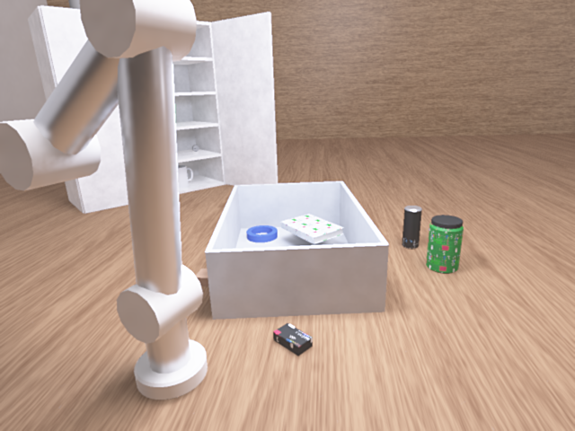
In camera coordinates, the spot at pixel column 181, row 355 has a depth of 653 mm.
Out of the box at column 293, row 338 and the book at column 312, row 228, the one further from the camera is the book.
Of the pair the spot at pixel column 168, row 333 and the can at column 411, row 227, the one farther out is the can at column 411, row 227.
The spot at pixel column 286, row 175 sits 2289 mm from the camera.
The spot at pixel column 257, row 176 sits 1961 mm from the camera.
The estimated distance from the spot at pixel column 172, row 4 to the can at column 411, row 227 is 929 mm.
